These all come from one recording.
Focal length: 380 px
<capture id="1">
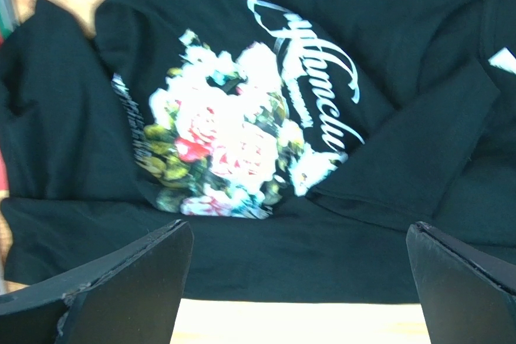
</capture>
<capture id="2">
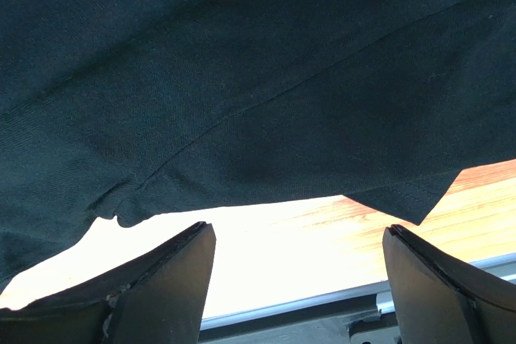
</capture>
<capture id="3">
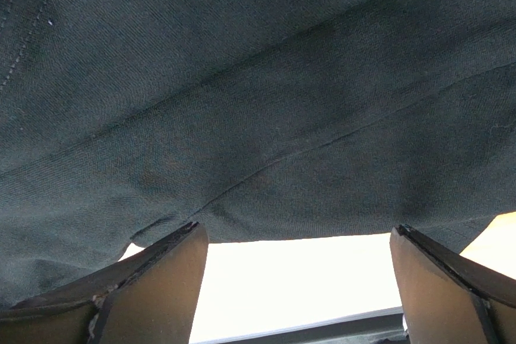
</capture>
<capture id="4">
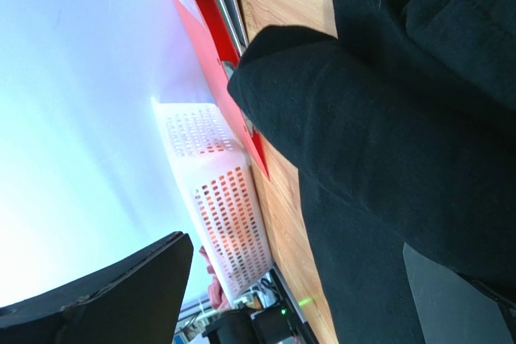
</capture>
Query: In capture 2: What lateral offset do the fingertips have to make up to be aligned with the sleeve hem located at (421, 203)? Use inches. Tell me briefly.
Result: About 2.4 inches right.
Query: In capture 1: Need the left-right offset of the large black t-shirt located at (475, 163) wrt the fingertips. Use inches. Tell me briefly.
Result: 5.4 inches right, approximately.
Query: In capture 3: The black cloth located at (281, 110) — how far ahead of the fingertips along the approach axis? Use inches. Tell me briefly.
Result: 0.9 inches from the fingertips.
